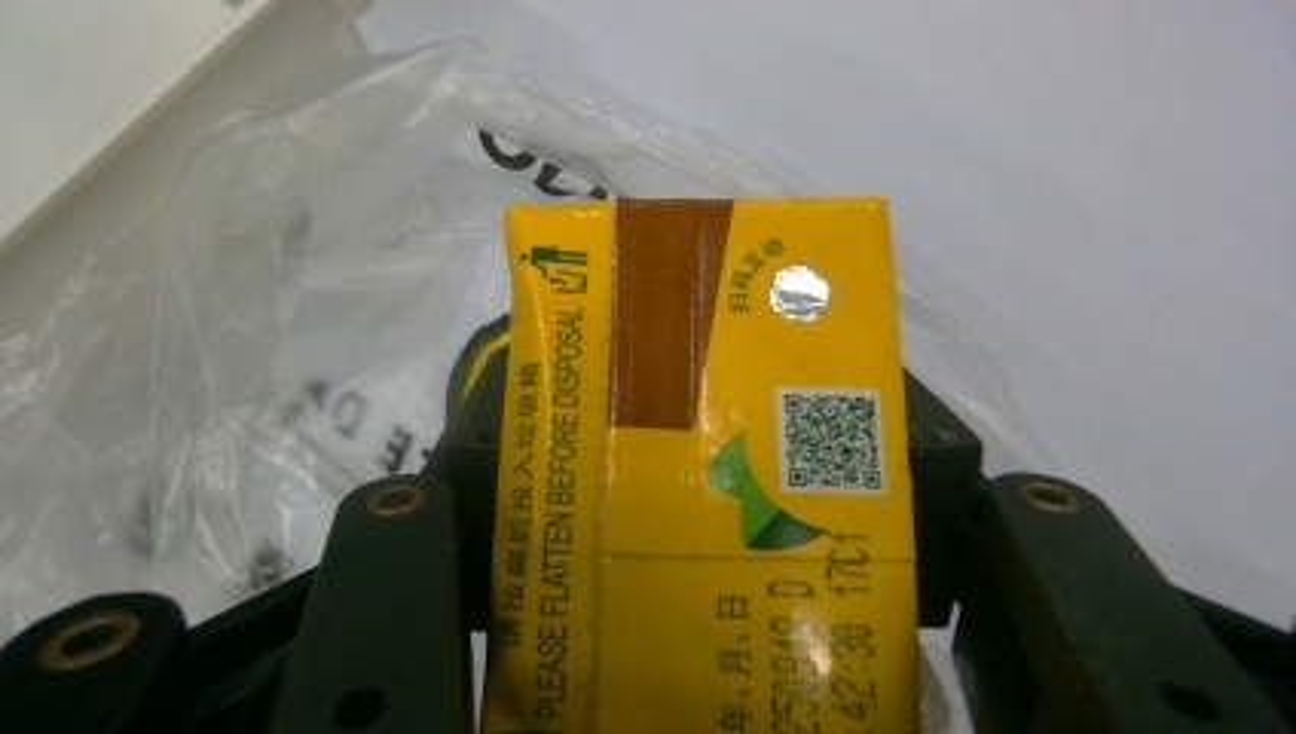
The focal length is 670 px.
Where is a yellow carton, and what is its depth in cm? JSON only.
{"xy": [704, 582], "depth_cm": 6.9}
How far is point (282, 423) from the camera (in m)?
0.226
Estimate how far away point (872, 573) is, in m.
0.068
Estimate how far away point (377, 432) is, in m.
0.227
